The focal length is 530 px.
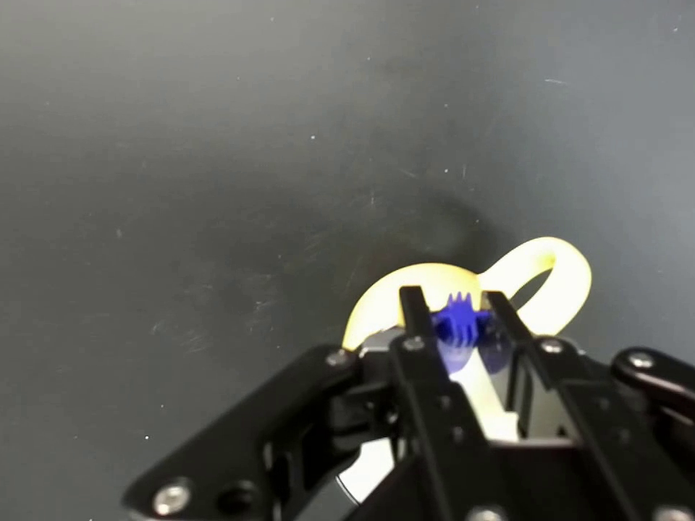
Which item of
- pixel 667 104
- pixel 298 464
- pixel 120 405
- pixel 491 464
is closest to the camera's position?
pixel 491 464

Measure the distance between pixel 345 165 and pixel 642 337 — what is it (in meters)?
0.177

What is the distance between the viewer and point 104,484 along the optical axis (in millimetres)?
312

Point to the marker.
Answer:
(460,322)

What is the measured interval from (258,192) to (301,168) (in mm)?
24

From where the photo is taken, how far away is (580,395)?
9.9 centimetres

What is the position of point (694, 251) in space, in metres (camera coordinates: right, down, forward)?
(0.171, -0.004, 0.258)

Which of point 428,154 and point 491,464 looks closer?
point 491,464

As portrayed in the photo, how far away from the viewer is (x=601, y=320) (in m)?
0.270

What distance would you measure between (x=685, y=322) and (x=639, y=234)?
0.179ft

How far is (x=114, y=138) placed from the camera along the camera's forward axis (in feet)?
0.846

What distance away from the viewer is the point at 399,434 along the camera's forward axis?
112 millimetres

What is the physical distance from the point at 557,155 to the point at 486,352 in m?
0.133

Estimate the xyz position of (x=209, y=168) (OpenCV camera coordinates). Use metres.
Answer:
(-0.067, -0.044, 0.260)

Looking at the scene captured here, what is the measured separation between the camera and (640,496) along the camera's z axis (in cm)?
7.2

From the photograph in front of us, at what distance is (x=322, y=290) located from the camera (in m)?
0.273

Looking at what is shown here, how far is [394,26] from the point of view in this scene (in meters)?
0.238

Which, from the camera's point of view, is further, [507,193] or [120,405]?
[120,405]
